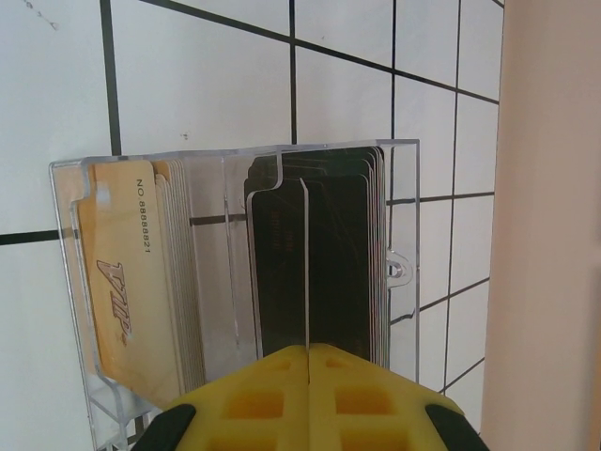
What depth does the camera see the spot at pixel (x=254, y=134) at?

20 centimetres

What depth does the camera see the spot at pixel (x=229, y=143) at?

19 centimetres

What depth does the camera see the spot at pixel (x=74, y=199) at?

15 centimetres

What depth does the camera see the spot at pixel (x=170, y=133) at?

17 centimetres

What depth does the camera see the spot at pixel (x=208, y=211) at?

19 centimetres

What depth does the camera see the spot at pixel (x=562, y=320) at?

41 centimetres

